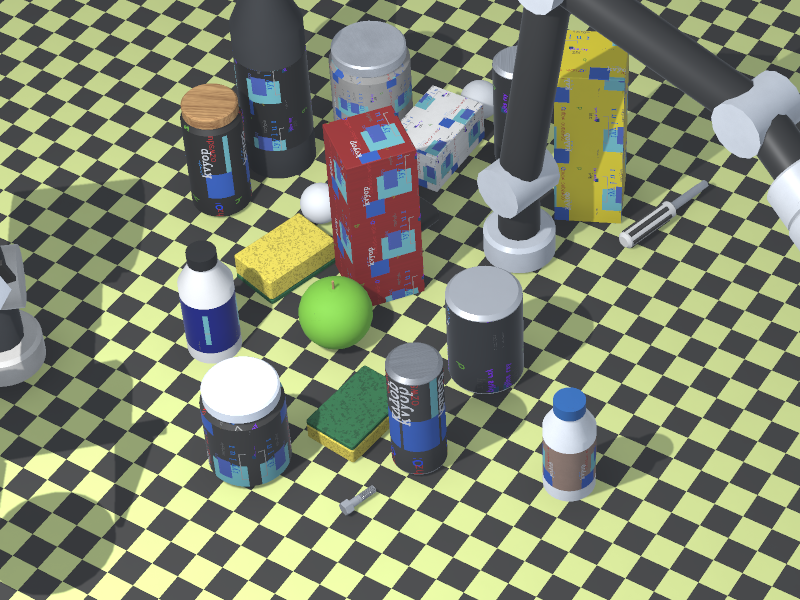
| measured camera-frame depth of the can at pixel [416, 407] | 2.2 m. |
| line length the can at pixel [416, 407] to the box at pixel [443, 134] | 0.4 m. |
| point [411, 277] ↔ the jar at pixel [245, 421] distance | 0.3 m. |
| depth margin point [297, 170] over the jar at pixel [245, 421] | 0.4 m. |
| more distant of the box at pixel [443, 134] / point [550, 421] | The box at pixel [443, 134]. |
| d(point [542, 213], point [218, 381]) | 0.4 m. |
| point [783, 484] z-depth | 2.2 m. |
